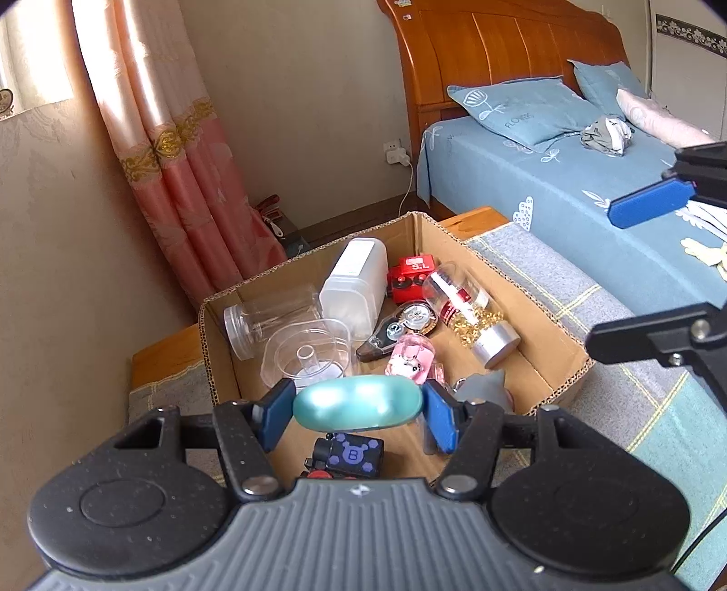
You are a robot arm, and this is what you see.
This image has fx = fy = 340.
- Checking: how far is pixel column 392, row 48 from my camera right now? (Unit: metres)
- 1.043 m
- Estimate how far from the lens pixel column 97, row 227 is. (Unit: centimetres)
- 37.9 cm
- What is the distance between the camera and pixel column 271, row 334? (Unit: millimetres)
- 297 mm
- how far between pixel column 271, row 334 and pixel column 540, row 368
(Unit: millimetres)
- 238 mm
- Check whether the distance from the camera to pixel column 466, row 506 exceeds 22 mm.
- Yes
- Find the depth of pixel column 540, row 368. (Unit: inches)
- 10.0 in
